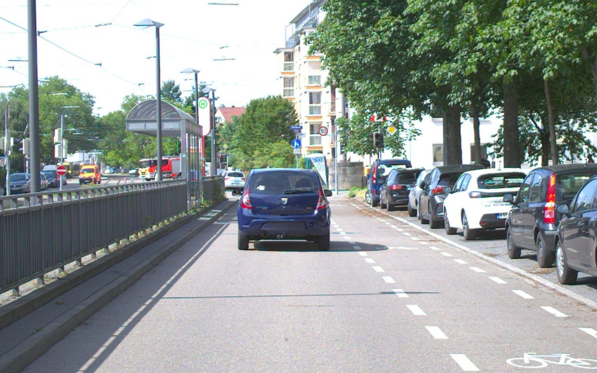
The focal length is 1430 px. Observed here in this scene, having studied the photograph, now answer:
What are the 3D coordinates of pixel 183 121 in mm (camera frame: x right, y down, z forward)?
(-3072, -1737, 38289)

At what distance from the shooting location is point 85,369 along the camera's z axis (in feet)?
35.0

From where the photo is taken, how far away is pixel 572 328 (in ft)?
45.4

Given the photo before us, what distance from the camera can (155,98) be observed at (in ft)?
125

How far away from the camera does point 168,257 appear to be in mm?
21847

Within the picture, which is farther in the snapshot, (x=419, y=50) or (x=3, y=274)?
(x=419, y=50)

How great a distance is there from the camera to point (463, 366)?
1108 cm

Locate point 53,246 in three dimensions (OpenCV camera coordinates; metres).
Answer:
(-2.57, 0.62, 15.01)

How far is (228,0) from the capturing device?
60.2m

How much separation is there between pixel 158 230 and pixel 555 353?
588 inches

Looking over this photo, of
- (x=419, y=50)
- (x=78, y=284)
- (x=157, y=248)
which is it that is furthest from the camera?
(x=419, y=50)

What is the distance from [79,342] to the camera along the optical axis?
39.8 ft

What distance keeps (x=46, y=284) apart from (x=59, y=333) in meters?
3.26

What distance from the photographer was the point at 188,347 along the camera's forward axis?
12.0 m

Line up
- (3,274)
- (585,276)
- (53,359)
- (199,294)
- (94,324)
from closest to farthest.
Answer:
(53,359) → (3,274) → (94,324) → (199,294) → (585,276)

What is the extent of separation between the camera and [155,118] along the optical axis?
38303mm

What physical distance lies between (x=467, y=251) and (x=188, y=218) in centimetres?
944

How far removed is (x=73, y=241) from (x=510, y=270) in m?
7.41

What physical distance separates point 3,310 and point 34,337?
1.02 metres

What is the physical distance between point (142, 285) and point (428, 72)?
2772cm

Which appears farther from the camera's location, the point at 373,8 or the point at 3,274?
the point at 373,8

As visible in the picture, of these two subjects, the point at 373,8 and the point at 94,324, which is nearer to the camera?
the point at 94,324

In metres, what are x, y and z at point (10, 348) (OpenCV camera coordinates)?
(-2.21, 1.23, 10.95)
